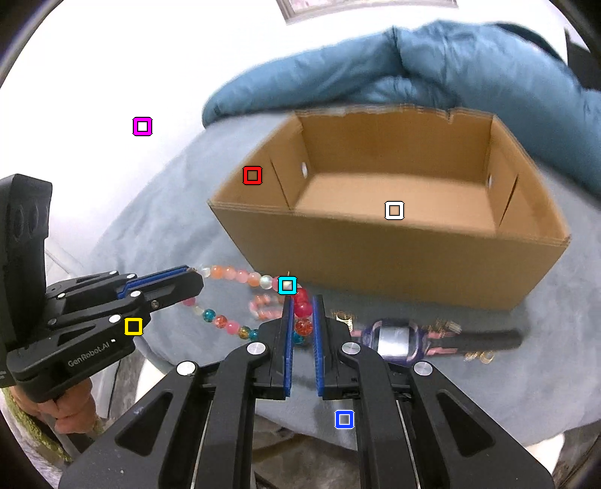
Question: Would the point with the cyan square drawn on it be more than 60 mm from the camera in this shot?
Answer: Yes.

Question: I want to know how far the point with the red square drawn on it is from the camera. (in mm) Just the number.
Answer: 255

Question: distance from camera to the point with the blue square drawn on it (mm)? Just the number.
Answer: 155

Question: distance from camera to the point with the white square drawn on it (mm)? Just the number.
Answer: 289

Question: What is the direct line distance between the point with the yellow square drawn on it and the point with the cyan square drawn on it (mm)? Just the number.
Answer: 103

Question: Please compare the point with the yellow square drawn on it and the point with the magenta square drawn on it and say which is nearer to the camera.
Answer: point with the yellow square drawn on it

